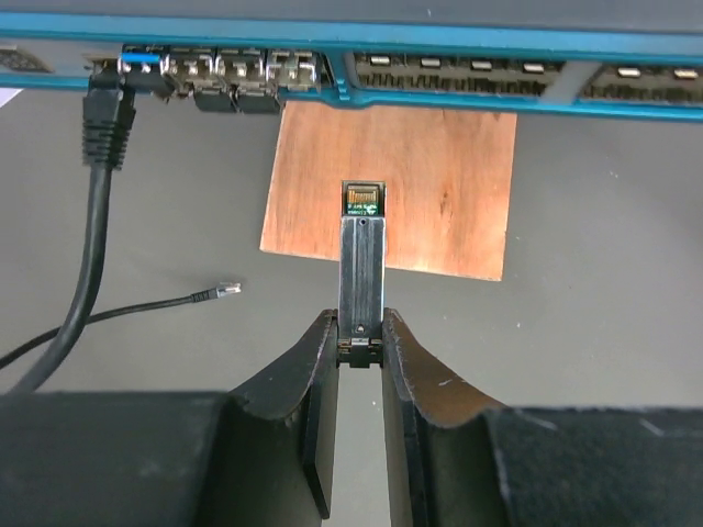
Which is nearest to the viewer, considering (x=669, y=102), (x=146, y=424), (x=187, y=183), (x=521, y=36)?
(x=146, y=424)

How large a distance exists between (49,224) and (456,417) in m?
0.486

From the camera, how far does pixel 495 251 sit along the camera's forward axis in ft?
1.276

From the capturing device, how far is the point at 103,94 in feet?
0.446

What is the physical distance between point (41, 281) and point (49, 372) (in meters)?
0.339

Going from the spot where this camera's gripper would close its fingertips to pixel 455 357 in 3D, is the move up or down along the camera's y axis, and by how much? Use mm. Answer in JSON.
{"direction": "down", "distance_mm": 65}

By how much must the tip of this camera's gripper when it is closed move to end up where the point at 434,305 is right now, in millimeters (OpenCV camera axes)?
(70, 19, 245)

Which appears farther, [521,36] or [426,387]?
[521,36]

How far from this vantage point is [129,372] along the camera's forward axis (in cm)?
40.2

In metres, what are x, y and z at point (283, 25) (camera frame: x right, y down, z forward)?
(-0.019, -0.061, 0.109)

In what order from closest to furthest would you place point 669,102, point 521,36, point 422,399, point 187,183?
point 422,399, point 521,36, point 669,102, point 187,183

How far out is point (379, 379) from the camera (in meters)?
0.389

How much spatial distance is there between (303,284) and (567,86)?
307mm

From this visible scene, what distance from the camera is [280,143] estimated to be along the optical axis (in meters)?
0.411

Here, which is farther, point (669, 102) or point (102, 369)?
point (102, 369)

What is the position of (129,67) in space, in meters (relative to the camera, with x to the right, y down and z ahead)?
(-0.066, -0.057, 0.123)

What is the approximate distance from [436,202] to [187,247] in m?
0.241

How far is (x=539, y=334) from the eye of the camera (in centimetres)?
38.7

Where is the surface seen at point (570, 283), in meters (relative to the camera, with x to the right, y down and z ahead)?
(0.195, 0.018, 0.391)

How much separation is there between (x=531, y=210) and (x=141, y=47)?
359 millimetres

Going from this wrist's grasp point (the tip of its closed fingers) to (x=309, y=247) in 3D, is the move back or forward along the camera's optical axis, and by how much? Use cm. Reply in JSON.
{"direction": "forward", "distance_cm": 24.8}

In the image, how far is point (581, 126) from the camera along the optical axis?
0.407m

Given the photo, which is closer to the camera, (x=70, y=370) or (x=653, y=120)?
(x=653, y=120)

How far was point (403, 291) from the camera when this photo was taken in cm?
39.7

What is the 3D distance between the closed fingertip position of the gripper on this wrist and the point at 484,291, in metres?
0.270

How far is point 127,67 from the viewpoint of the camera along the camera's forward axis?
4.85 inches

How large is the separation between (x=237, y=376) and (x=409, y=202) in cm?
22.6
